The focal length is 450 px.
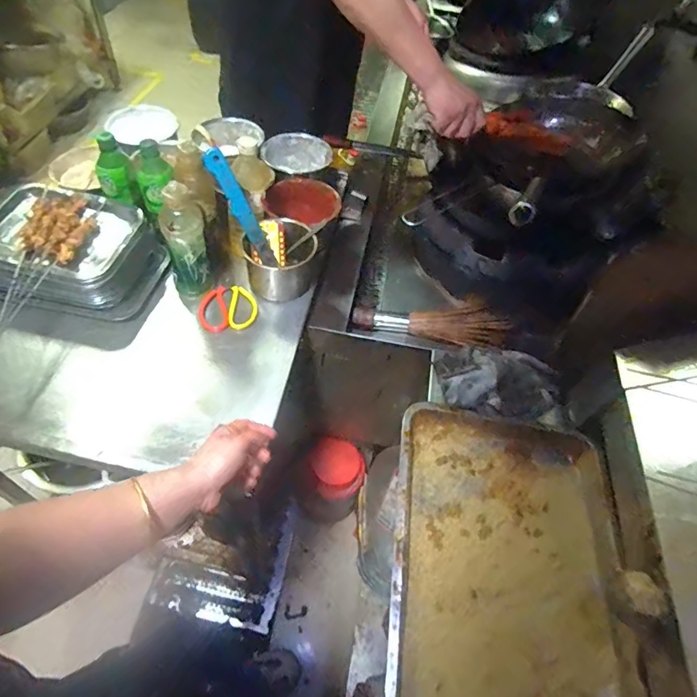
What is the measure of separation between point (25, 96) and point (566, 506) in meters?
2.490

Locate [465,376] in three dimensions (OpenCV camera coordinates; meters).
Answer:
(0.174, 0.039, 0.695)

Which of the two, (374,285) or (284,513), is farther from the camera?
(284,513)

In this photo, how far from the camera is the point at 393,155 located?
46.23 inches

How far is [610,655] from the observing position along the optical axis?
55.0 cm

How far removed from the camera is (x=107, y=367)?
2.383ft

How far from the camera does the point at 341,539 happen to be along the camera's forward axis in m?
1.263

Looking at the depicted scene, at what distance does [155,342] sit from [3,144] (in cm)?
178.7

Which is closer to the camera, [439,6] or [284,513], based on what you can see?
[284,513]

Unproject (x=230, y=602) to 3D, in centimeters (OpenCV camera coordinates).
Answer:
(-30.4, 64.6, 118.5)

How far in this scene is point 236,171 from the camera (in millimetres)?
748

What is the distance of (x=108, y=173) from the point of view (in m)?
0.753

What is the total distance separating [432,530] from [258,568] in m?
0.776

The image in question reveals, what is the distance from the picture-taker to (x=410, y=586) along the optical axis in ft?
1.881

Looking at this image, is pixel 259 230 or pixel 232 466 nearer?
pixel 232 466

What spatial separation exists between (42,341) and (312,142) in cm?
66.7

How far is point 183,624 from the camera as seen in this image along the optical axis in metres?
1.139

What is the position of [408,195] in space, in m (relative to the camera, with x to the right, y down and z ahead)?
(0.150, -0.391, 1.128)

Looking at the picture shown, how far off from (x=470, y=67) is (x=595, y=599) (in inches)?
58.72

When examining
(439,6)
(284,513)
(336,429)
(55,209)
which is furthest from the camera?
(439,6)

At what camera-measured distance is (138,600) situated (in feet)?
3.778

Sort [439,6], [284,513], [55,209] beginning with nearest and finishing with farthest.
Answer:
[55,209]
[284,513]
[439,6]

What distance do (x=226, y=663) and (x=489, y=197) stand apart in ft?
3.914
